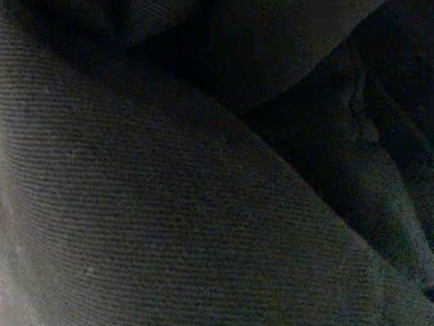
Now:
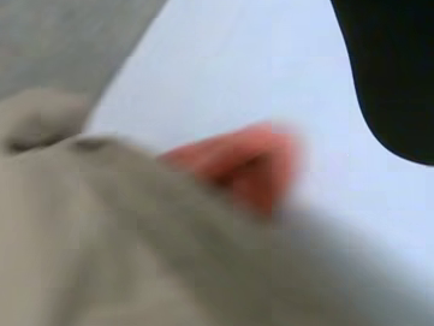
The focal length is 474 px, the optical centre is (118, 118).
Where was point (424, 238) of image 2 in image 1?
out of view
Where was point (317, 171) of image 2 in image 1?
out of view
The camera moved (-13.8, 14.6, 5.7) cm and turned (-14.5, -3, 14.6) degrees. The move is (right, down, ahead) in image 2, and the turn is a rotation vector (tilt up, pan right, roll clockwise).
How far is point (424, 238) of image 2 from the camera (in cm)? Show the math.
Same point in image 1: out of view, so can't triangulate
Depth ≈ 25.2 cm
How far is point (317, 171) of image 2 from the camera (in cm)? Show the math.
Same point in image 1: out of view, so can't triangulate
Depth ≈ 31.5 cm
